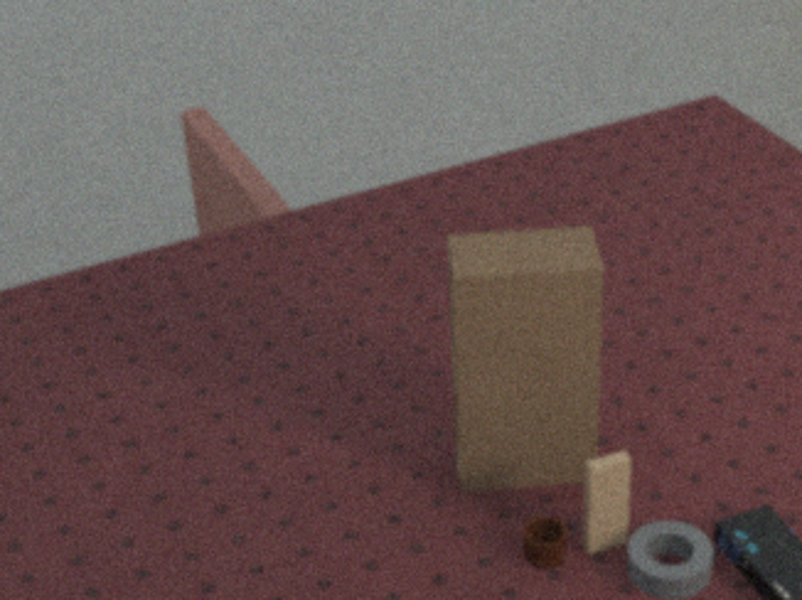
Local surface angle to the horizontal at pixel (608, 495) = 90°
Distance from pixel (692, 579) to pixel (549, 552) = 98 mm
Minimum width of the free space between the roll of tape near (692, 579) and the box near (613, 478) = 9 mm
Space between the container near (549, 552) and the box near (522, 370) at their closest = 56 mm
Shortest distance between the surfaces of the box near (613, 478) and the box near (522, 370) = 59 mm
